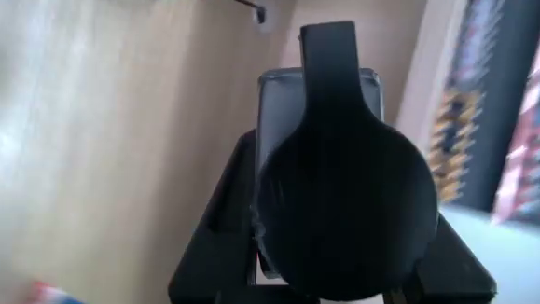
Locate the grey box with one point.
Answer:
(369, 87)

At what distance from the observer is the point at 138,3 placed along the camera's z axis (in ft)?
0.885

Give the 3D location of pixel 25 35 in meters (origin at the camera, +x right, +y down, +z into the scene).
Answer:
(-0.163, -0.077, 0.209)

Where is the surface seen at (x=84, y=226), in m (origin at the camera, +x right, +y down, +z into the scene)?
(-0.165, 0.066, 0.276)

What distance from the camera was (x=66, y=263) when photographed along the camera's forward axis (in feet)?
0.888

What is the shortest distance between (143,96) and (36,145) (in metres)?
0.096

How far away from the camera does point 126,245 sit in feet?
1.043

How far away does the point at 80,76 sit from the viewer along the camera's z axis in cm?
24.4

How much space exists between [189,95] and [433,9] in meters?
0.251

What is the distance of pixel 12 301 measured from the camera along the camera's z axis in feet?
0.801

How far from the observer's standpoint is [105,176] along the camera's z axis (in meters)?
0.281

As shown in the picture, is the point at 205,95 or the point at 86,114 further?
the point at 205,95

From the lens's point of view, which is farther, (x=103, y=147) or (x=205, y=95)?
(x=205, y=95)

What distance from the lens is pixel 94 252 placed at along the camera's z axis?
0.951 ft

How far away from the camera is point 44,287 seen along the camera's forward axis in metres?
0.261

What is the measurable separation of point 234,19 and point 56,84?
219 mm

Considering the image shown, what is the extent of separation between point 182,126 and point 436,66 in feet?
0.849
